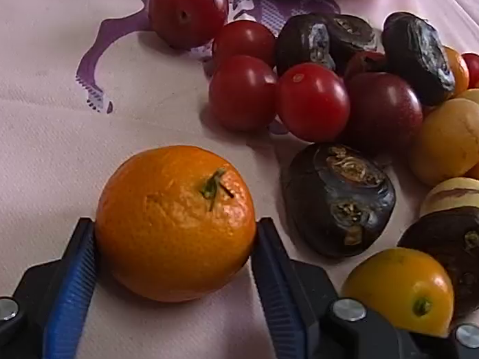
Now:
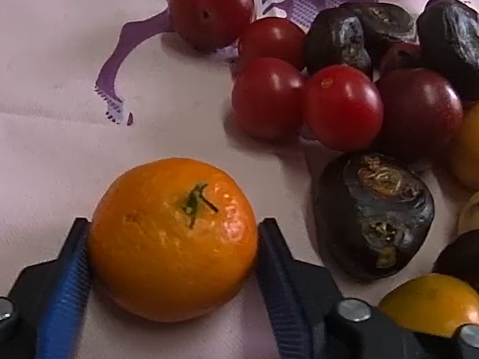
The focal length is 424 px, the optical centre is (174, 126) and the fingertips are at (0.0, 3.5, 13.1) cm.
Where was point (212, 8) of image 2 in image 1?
[190, 9]
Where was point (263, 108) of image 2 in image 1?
[239, 101]
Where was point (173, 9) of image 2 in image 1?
[152, 9]
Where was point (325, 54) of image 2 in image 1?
[294, 56]
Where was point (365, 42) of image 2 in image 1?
[330, 49]
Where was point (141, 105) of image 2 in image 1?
[120, 95]
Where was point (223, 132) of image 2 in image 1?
[199, 122]
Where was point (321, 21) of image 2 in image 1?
[291, 26]
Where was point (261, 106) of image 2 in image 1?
[237, 99]
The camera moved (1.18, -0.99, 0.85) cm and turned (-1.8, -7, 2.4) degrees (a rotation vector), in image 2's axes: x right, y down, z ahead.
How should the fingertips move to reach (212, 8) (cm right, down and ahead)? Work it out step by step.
In image 1: (190, 9)
Lens distortion: small
Without the rotation = (190, 9) rotated by (1.8, 7, -2.4) degrees = (237, -9)
Shift in x = 237 - 212 = 25 px
Pixels from centre = 237 - 174 = 63 px
Depth = (focal length * move right - pixels from centre * move ahead) / shift = (424 * 1.18 - 63 * 0.85) / 25 = (500.32 - 53.55) / 25 = 446.77 / 25 = 17.9 cm
Right of the camera ≈ 1.7 cm
Down from the camera ≈ -5.1 cm
From the fingertips = (right, down, depth) - fingertips = (1.7, -5.1, 17.9) - (0.0, 3.5, 13.1) = (1.7, -8.6, 4.8) cm
Would the fingertips close on that exact spot? no
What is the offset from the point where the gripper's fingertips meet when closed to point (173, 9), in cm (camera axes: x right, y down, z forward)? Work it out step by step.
In image 1: (152, 9)
Lens distortion: small
Without the rotation = (152, 9) rotated by (1.8, 7, -2.4) degrees = (199, -6)
Shift in x = 199 - 173 = 26 px
Pixels from centre = 199 - 174 = 25 px
Depth = (focal length * move right - pixels from centre * move ahead) / shift = (424 * 1.18 - 25 * 0.85) / 26 = (500.32 - 21.25) / 26 = 479.07 / 26 = 18.4 cm
Right of the camera = (x - centre x) * depth / focal length = (173 - 174) * 18.4 / 424 = 0.0 cm
Down from the camera = (y - centre y) * depth / focal length = (9 - 126) * 18.4 / 424 = -5.1 cm
From the fingertips = (right, down, depth) - fingertips = (0.0, -5.1, 18.4) - (0.0, 3.5, 13.1) = (0.0, -8.6, 5.3) cm
Would the fingertips close on that exact spot? no
